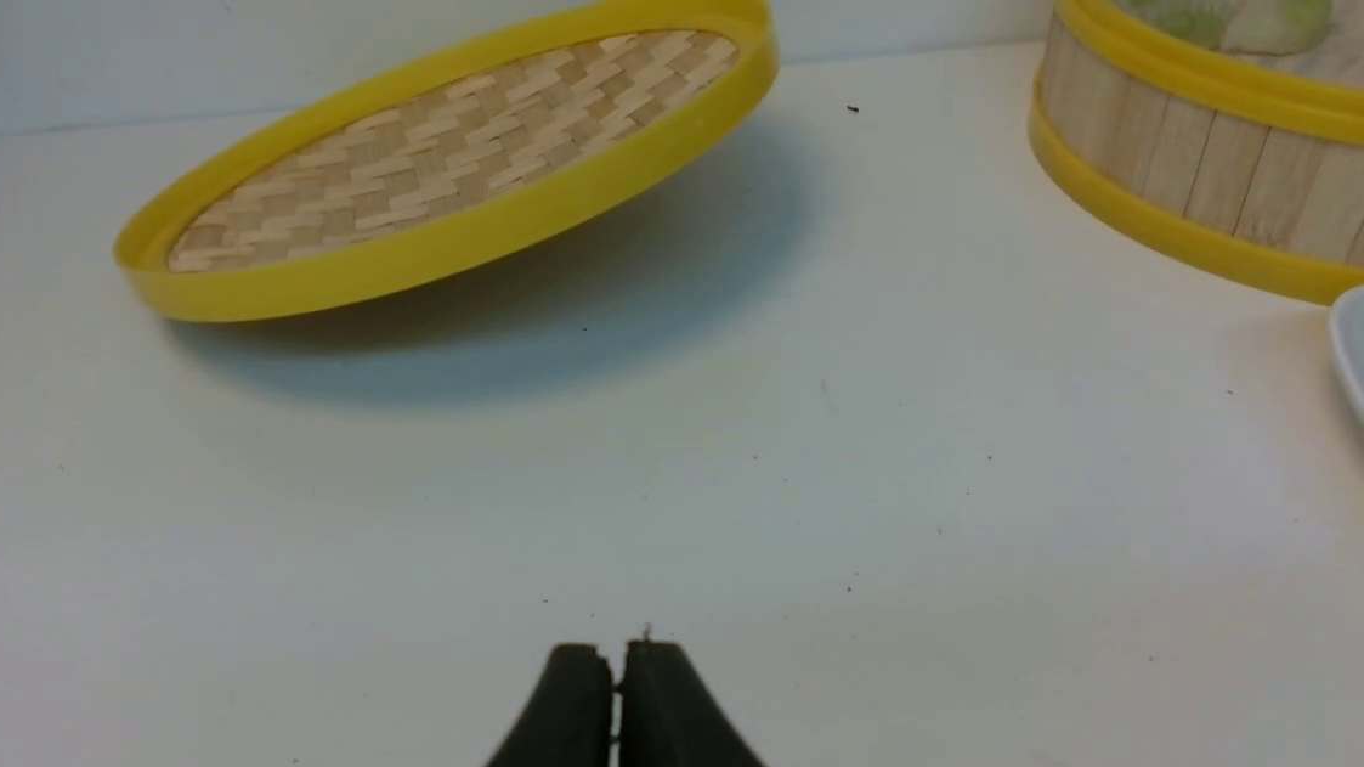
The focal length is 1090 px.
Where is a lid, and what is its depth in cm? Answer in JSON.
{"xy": [453, 158], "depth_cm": 46.1}
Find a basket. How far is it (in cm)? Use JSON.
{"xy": [1183, 158], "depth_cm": 38.5}
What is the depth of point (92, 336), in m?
0.406
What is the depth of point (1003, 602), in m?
0.291
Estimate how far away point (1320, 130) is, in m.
0.346
